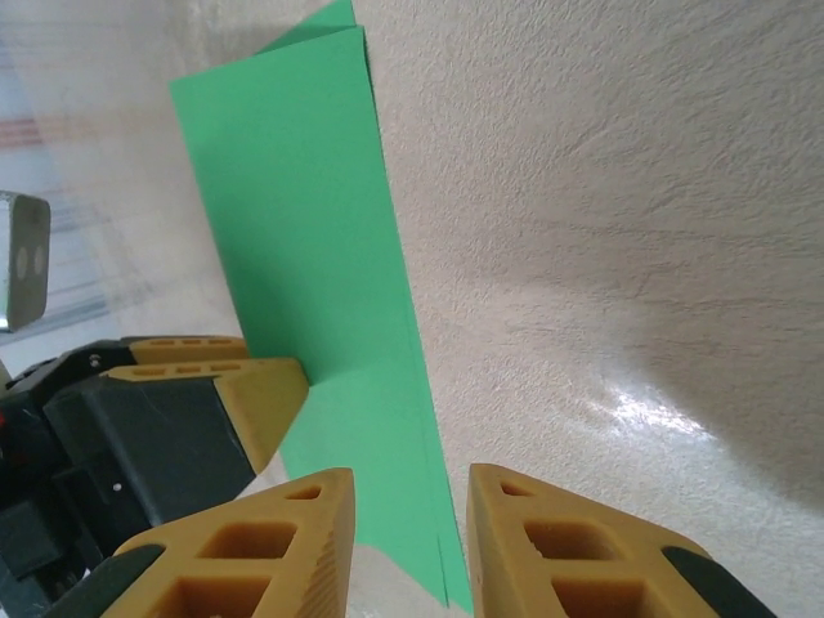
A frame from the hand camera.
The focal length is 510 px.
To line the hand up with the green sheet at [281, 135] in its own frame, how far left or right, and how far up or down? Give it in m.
Shift 0.041 m to the left and 0.049 m up.
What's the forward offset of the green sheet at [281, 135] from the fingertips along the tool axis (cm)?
Still 9.4 cm.
